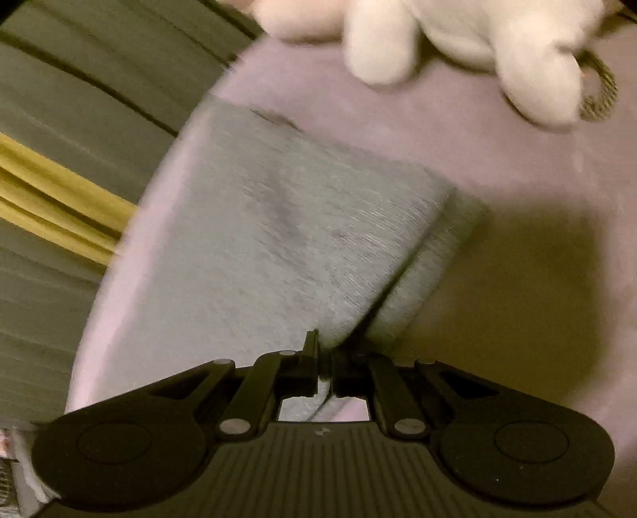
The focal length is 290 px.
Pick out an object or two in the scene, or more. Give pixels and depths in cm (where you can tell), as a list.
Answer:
- pink blanket (537, 167): 13.7 cm
- white plush toy (438, 36): 15.7 cm
- pants (278, 239)

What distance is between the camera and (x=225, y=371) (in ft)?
0.270

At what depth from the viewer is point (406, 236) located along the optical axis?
0.452 ft

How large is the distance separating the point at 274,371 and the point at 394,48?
0.739 feet

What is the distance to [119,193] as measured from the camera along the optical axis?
3.245 feet

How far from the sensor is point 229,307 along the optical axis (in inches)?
7.22

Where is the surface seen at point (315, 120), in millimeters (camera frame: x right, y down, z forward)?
(-5, -127, 234)

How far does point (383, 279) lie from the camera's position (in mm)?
142

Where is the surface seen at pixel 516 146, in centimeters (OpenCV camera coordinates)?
(12.2, -7.7, 14.6)

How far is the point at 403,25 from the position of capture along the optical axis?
0.159m

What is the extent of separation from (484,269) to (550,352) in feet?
0.187

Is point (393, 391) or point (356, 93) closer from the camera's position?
point (393, 391)

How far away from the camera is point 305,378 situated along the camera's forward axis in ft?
0.285

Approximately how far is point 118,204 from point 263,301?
1.207m

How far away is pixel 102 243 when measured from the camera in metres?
1.016

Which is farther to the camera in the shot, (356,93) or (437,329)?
(356,93)

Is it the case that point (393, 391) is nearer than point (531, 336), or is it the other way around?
point (393, 391)

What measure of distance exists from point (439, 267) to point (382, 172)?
0.187 feet
